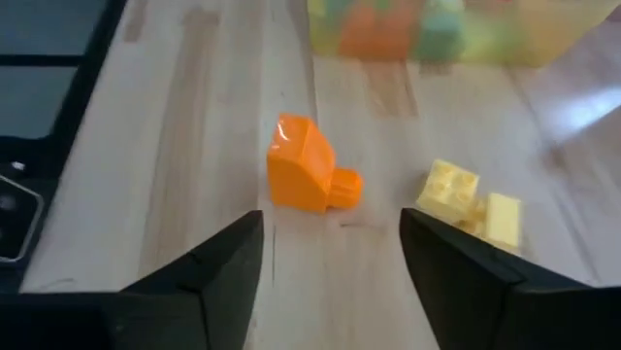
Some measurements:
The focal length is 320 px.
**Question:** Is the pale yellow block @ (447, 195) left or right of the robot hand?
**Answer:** right

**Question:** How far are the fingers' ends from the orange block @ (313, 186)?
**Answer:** about 7.9 centimetres

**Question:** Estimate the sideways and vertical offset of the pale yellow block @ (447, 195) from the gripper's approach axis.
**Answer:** 8.1 centimetres right; 3.2 centimetres down

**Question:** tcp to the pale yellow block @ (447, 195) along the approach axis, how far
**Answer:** about 9.4 centimetres

